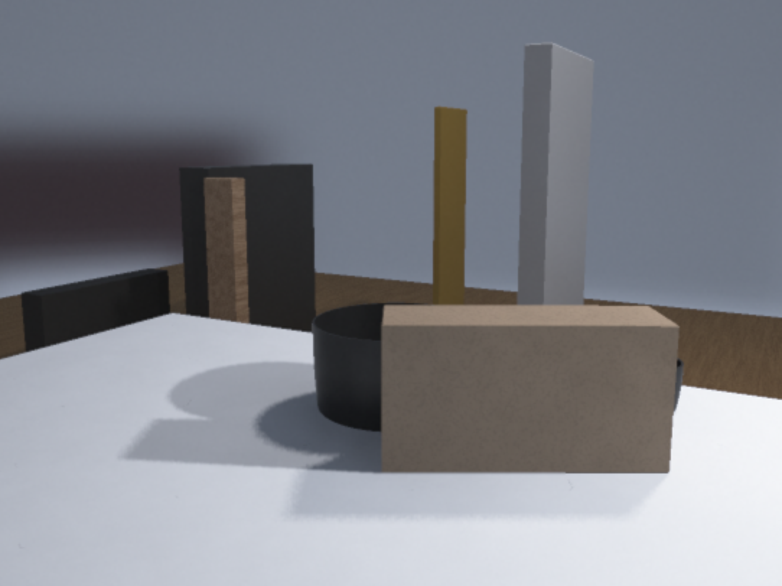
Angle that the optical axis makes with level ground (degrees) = 11
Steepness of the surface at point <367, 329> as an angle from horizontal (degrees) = 89
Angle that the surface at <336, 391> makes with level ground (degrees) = 87
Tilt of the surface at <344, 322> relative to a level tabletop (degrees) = 90
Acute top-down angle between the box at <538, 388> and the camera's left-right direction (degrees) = 1
